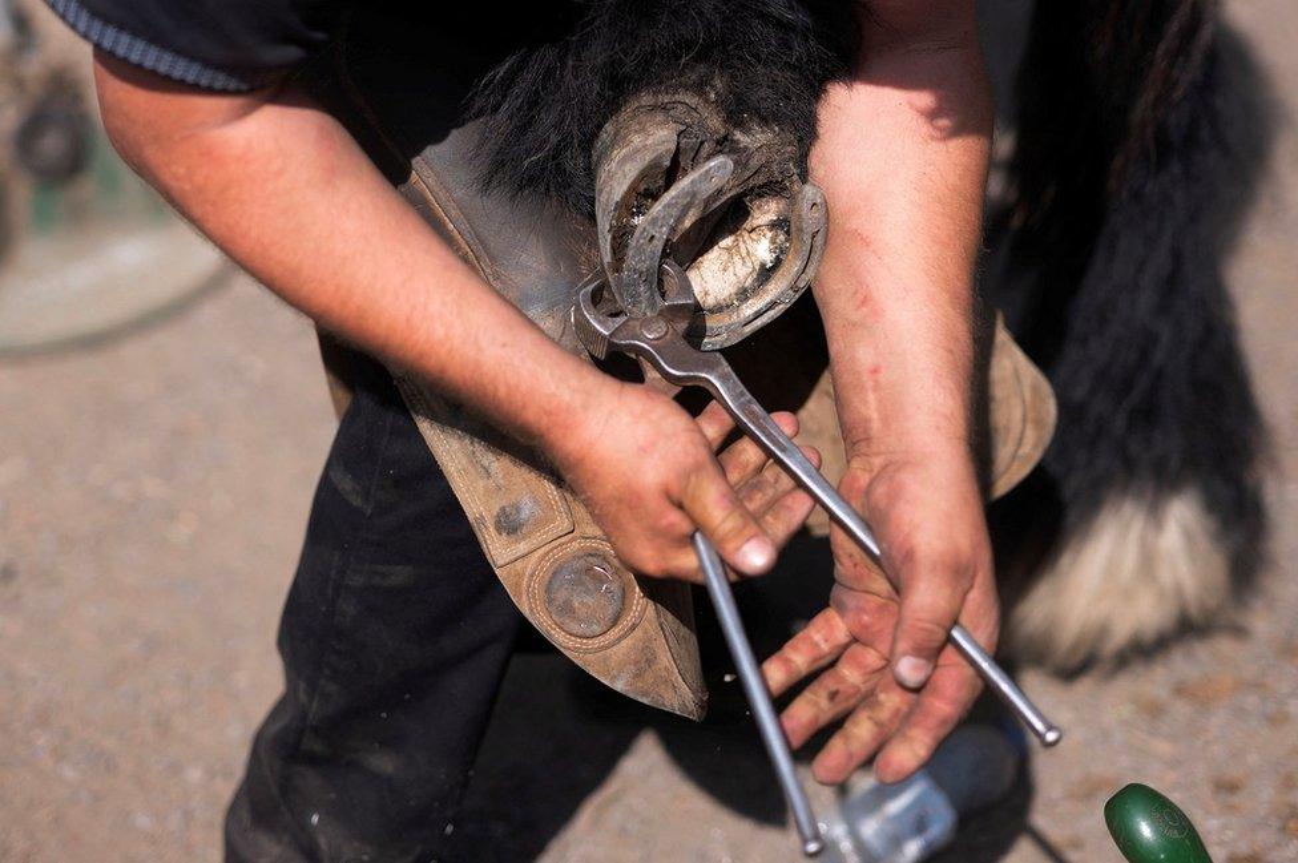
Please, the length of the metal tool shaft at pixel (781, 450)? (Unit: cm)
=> It comes to about 34.0 centimetres.
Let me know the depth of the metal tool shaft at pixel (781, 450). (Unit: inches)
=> Around 41.0 inches.
